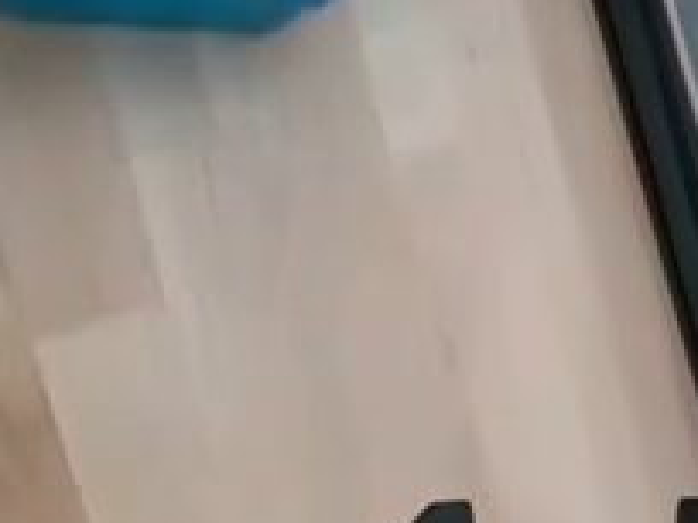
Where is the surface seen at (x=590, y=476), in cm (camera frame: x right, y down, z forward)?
(9.5, 8.5, 42.8)

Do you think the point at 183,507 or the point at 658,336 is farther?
the point at 658,336

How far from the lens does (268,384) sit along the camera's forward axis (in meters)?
0.403

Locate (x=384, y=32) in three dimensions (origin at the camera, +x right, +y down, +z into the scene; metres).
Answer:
(0.015, -0.084, 0.430)

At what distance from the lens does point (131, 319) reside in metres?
0.395

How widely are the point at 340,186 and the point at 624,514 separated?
169 mm

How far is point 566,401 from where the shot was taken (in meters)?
0.429

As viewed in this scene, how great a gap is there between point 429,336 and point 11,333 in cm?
14.6

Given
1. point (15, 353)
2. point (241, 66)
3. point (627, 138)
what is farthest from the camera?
point (627, 138)

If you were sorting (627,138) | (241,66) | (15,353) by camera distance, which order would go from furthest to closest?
1. (627,138)
2. (241,66)
3. (15,353)

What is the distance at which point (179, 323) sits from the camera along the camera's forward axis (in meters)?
0.398

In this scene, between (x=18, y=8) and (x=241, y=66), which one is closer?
(x=18, y=8)

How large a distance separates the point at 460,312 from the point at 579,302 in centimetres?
5.0

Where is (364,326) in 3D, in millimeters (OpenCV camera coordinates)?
(6, 24, 414)

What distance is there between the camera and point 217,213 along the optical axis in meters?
0.407

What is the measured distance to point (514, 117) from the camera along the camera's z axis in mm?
438

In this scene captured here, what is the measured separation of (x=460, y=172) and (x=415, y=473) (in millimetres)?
115

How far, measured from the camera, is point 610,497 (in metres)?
0.428

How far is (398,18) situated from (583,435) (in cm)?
17.4

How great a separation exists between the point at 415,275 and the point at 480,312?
0.029 m

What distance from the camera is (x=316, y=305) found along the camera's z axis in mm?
411

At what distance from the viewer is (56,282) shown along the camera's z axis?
1.281 feet
